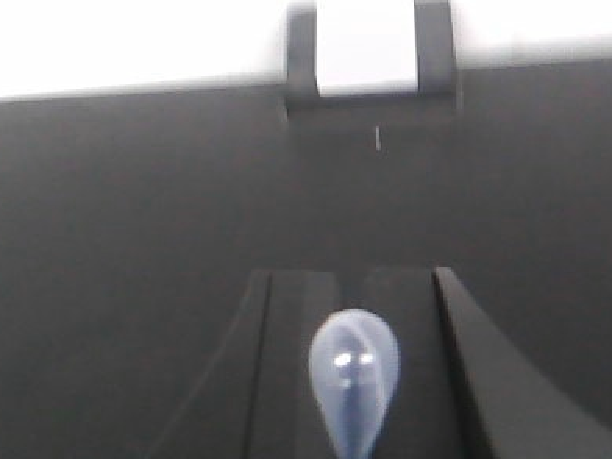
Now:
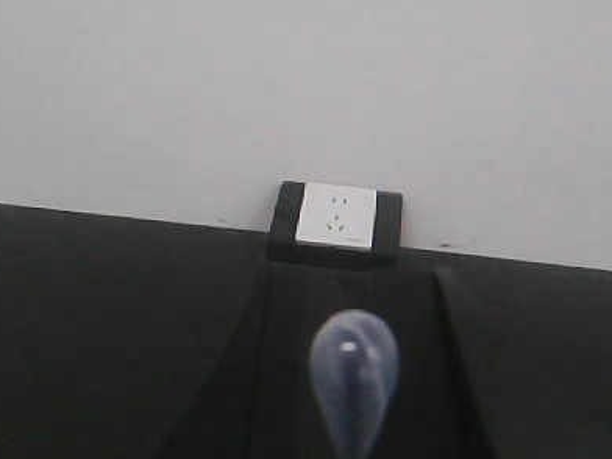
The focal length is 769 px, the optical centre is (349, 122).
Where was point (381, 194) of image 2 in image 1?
[421, 5]
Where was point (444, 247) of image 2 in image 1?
[515, 55]
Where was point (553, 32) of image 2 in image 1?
out of view
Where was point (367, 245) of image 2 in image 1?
[412, 85]
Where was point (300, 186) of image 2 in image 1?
[311, 20]
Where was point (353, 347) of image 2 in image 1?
moved
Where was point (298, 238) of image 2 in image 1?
[322, 85]
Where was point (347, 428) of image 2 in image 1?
on the gripper
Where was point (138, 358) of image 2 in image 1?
[123, 311]
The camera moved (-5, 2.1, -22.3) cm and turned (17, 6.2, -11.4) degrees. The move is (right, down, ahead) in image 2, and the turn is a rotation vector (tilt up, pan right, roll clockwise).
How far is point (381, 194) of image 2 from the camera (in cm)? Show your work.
Same point in image 1: (421, 5)
Lens distortion: small
Corrected for the turn = (421, 5) rotated by (-17, -6.2, 11.4) degrees = (336, 242)
Disparity in y = 242 - 194 = 48 px
Pixels from centre = 242 - 122 = 120 px
Depth = (focal length * move down - pixels from centre * move ahead) / disparity = (769 * 2.1 - 120 * (-22.3)) / 48 = (1614.9 - (-2676)) / 48 = 4290.9 / 48 = 89.4 cm
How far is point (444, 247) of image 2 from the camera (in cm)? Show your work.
Same point in image 1: (515, 55)
Lens distortion: small
Corrected for the turn = (515, 55) rotated by (-17, -6.2, 11.4) degrees = (419, 310)
Disparity in y = 310 - 247 = 63 px
Pixels from centre = 310 - 122 = 188 px
Depth = (focal length * move down - pixels from centre * move ahead) / disparity = (769 * 2.1 - 188 * (-22.3)) / 63 = (1614.9 - (-4192.4)) / 63 = 5807.3 / 63 = 92.2 cm
